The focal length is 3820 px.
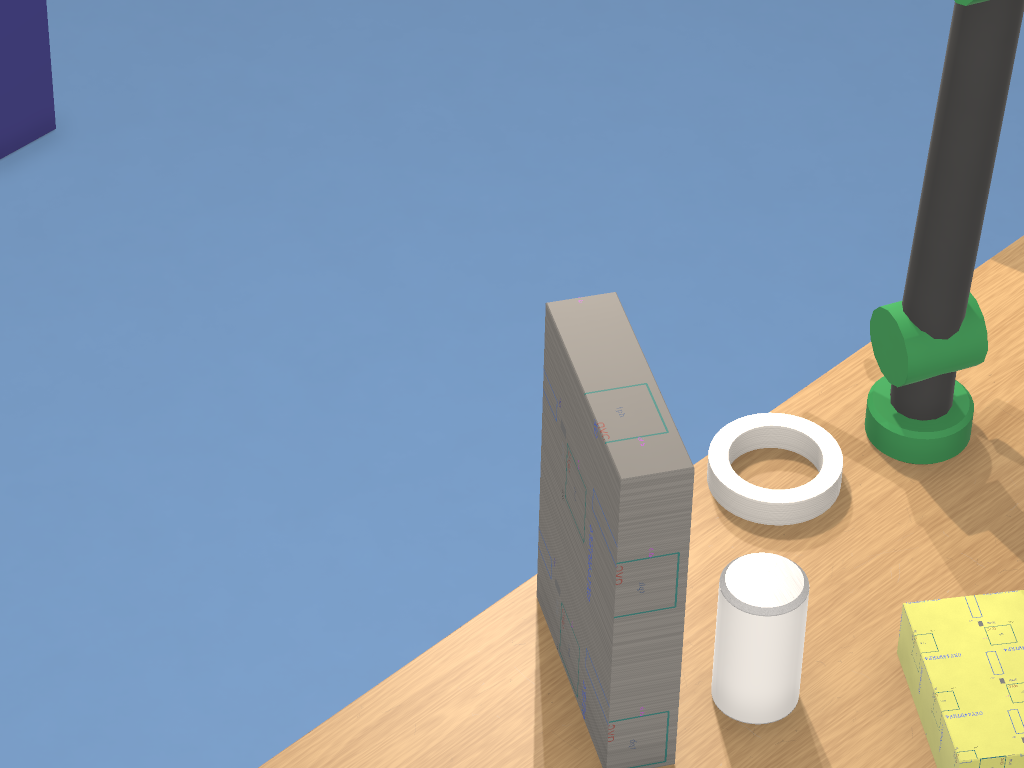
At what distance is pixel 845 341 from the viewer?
4.570 metres

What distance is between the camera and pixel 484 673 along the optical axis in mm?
2889

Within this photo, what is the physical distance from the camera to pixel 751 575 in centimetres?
279.9

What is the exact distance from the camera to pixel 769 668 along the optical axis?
281.0 cm

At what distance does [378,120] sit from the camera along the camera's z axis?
4.883 meters

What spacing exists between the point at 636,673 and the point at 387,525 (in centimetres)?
158.5

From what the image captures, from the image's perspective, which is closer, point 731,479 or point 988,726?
point 988,726

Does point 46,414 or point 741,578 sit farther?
point 46,414

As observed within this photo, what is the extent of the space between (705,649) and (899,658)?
0.148 metres

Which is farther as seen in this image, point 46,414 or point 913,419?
point 46,414

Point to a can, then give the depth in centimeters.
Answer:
(759, 638), 278.9 centimeters

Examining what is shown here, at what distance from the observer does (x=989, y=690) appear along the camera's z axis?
280.9cm

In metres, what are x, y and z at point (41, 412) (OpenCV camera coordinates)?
(-0.549, 0.033, 4.448)

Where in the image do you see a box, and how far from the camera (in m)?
(613,531), 2.661 m

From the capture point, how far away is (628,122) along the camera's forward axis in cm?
489.0

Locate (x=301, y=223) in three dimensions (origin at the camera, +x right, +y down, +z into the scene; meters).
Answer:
(-0.261, -0.199, 4.722)

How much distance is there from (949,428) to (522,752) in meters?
0.476

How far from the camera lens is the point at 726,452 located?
3047 mm

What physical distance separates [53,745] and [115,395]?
56.4 cm
